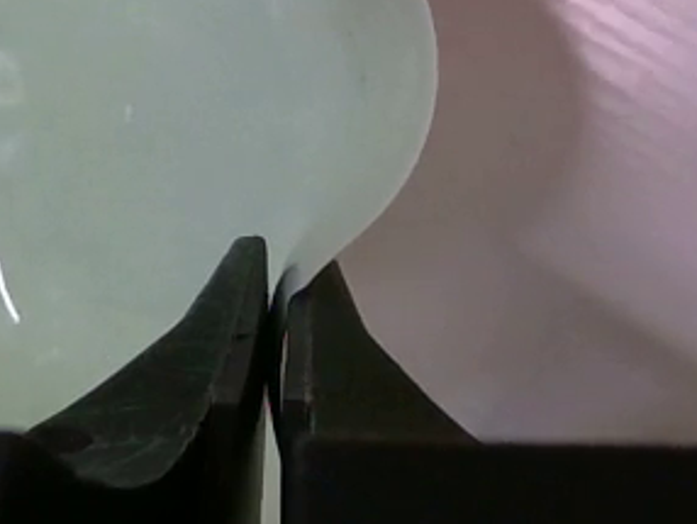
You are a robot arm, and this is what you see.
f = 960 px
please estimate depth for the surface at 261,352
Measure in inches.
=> About 4.0 in.
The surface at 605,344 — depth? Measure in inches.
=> About 7.8 in.
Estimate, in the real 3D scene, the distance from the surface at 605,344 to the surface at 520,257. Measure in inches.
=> About 1.0 in.
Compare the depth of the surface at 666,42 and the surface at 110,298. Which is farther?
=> The surface at 110,298.
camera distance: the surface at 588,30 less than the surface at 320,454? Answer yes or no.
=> No.
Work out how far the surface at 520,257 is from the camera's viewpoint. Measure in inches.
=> About 8.0 in.
